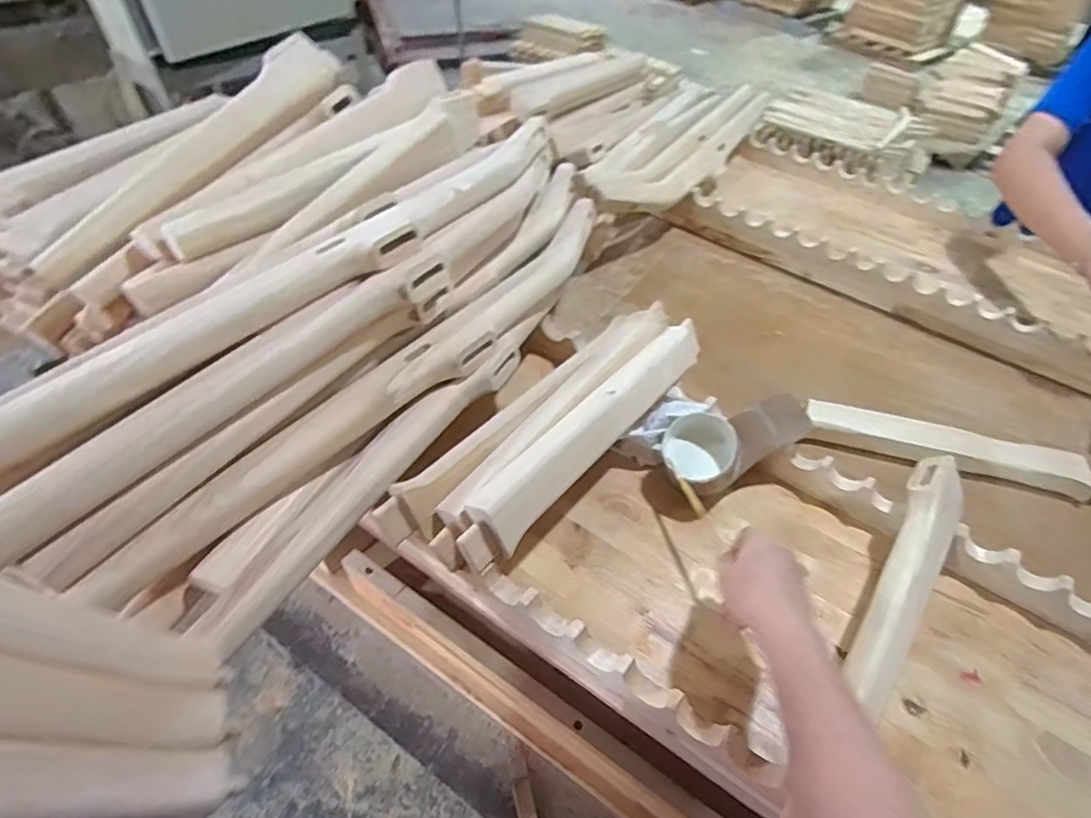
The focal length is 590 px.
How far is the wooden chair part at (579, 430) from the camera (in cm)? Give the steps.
Edges: (688, 319), (462, 559)
True span ≈ 34.3 cm
Span in pixels = √((688 - 462)² + (559 - 319)²) = 330 px
Depth = focal length × true span / span in pixels = 590 × 34.3 / 330 = 61.3 cm
